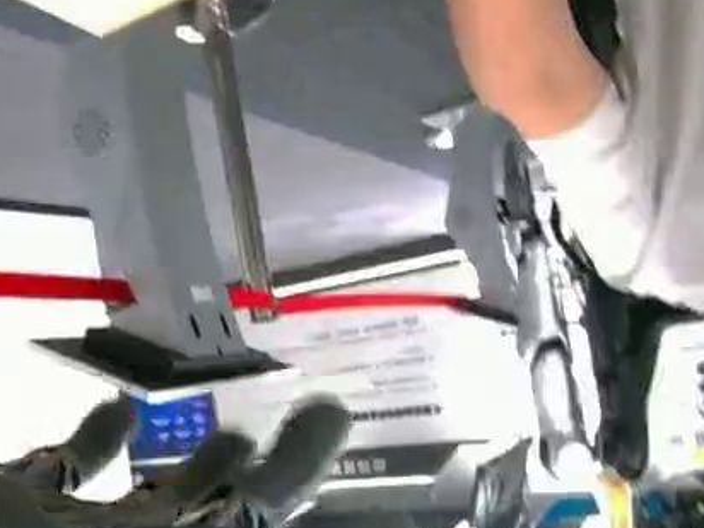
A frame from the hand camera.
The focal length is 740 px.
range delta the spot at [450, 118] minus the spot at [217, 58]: 1.52 m
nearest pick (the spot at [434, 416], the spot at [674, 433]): the spot at [674, 433]
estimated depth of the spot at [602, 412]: 1.89 m
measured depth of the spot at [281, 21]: 2.28 m
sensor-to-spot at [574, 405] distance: 1.83 m
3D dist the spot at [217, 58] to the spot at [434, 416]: 5.72 m
